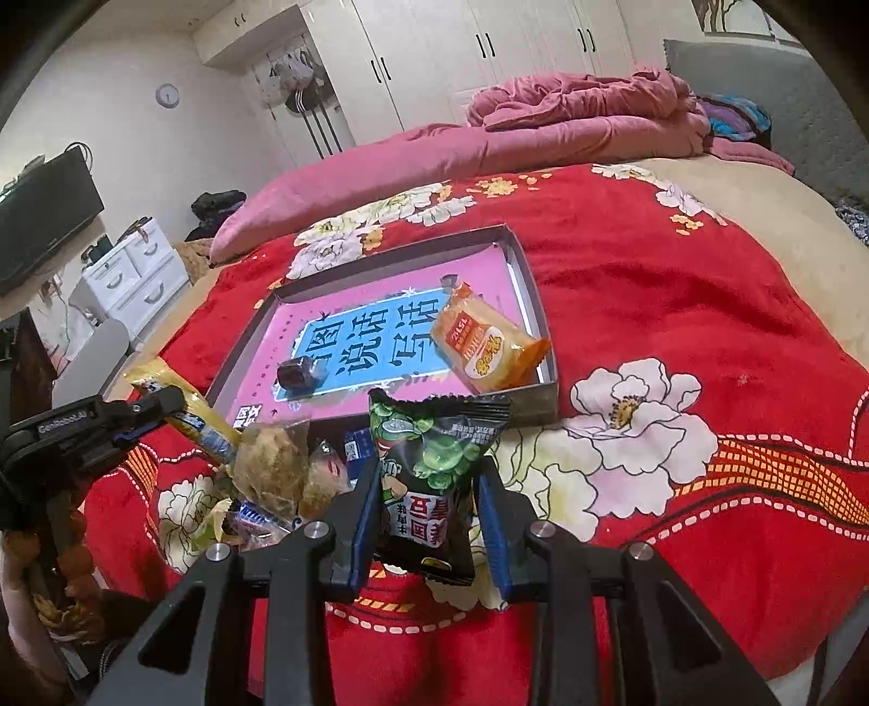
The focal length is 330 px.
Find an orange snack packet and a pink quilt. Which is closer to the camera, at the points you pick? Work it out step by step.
Orange snack packet: pixel (487, 349), depth ≈ 20.6 cm
Pink quilt: pixel (372, 170), depth ≈ 62.1 cm
Compare the depths: 20.6 < 62.1
Answer: orange snack packet
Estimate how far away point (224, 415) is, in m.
0.285
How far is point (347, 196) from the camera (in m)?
0.615
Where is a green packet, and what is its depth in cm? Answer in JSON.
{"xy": [433, 442], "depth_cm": 11.0}
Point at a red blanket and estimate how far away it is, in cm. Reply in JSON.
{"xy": [710, 435], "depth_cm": 13.6}
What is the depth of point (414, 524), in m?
0.104
